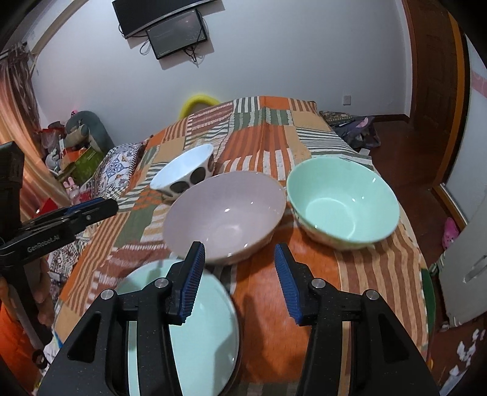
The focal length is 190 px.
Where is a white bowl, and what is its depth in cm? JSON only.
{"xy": [178, 171], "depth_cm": 40.1}
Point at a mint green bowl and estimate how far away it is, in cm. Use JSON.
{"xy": [344, 205], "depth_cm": 23.4}
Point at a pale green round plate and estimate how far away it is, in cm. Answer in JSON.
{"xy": [205, 344], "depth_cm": 14.5}
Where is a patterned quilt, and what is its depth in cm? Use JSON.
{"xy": [268, 135], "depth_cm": 46.2}
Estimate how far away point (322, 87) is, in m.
1.247
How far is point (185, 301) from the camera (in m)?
0.071
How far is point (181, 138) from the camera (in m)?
0.690
